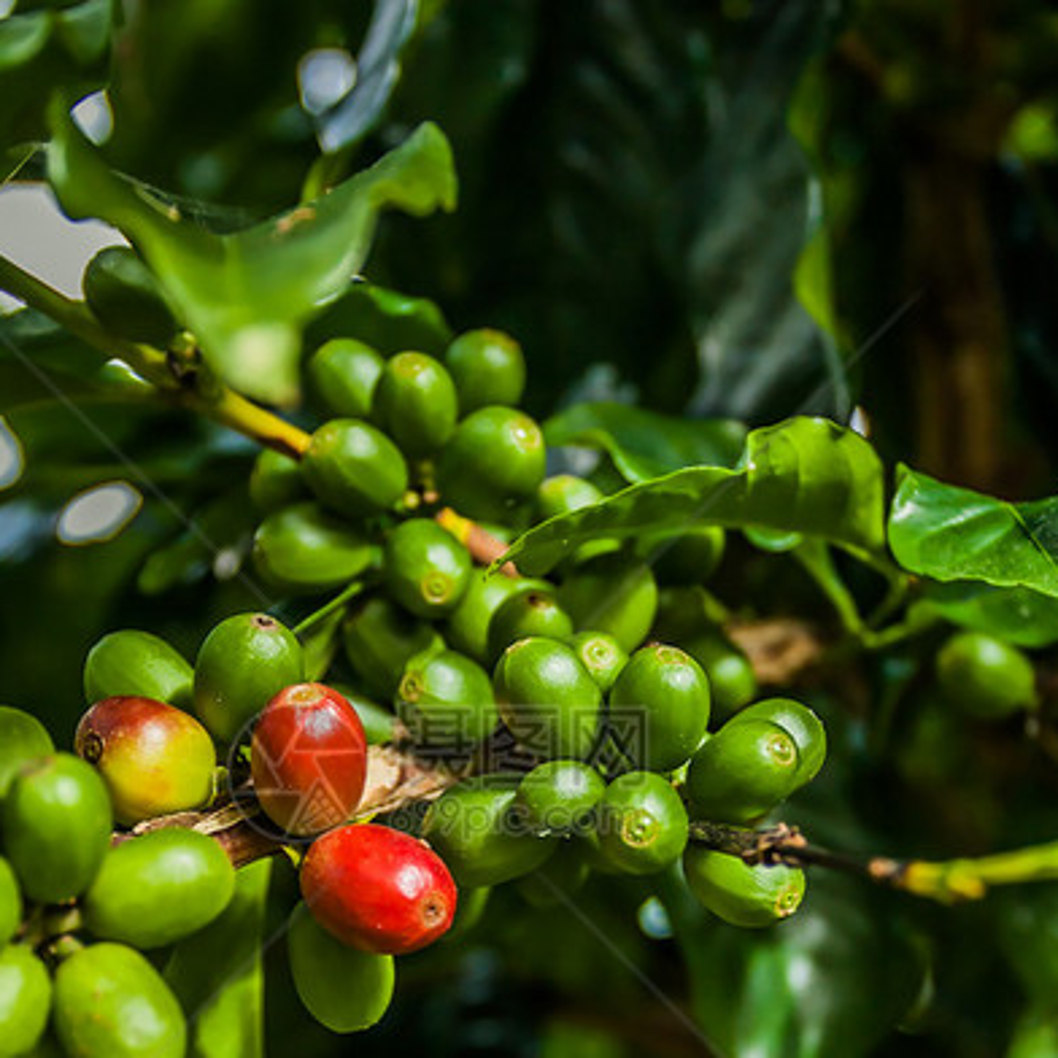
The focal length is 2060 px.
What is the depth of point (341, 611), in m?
0.257
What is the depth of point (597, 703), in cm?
22.1
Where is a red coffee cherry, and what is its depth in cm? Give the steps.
Pixel: (309, 759)
Opposite edges: (309, 684), (309, 832)
Apparent span = 832 - 684 = 148 px
Actual span ~ 1.5 cm
Distance = focal length * actual span / apparent span = 2060 * 1.5 / 148 = 20.9 cm
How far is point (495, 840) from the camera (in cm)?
22.1
